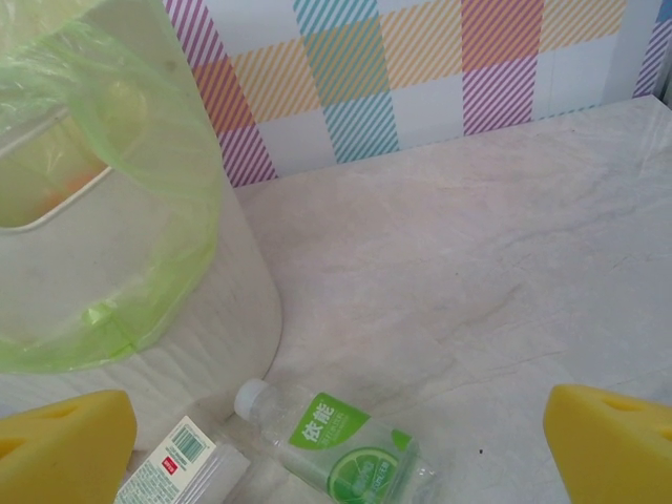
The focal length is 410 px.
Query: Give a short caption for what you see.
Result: Clear bottle beside a lined bin
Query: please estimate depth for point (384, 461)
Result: 254 mm.
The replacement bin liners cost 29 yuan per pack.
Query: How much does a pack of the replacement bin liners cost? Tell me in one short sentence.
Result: A pack costs 29 yuan.
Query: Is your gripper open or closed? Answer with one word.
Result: Open
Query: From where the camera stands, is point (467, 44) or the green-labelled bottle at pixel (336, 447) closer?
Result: The green-labelled bottle at pixel (336, 447).
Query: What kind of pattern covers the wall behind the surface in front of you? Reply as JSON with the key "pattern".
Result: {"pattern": "multicoloured checks with diagonal stripes"}
